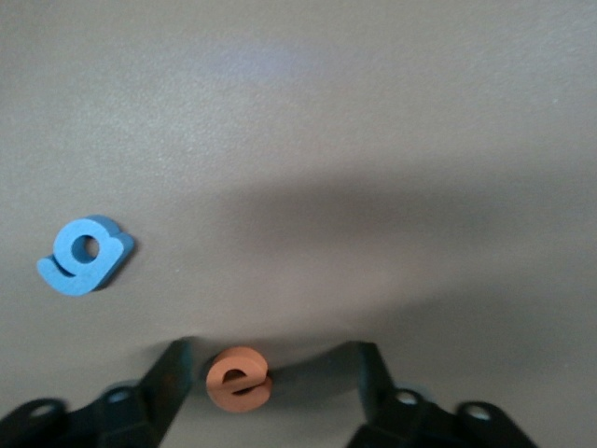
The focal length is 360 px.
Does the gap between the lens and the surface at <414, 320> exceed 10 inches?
no
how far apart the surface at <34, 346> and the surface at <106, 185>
Roughly 3.1 inches.
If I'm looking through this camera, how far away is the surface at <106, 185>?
Around 5.7 inches.
